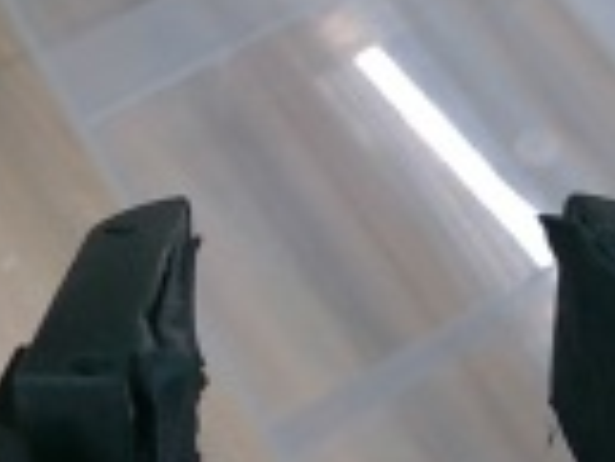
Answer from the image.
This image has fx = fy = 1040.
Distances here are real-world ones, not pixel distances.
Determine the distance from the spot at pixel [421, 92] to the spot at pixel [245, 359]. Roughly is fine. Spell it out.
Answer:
Eleven centimetres.
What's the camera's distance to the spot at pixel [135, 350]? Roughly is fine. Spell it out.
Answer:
Seven centimetres.
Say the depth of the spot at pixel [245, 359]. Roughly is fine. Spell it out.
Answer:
Thirty-two centimetres.
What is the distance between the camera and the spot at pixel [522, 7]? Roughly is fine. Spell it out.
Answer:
Thirty-eight centimetres.
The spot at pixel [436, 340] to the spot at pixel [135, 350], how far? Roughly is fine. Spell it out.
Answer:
Twenty-six centimetres.
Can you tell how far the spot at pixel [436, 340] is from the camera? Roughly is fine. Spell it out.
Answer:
Thirty-two centimetres.
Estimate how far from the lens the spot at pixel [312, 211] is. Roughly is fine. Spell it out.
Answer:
Thirty-four centimetres.
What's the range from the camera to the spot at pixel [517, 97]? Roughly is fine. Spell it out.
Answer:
Thirty-six centimetres.
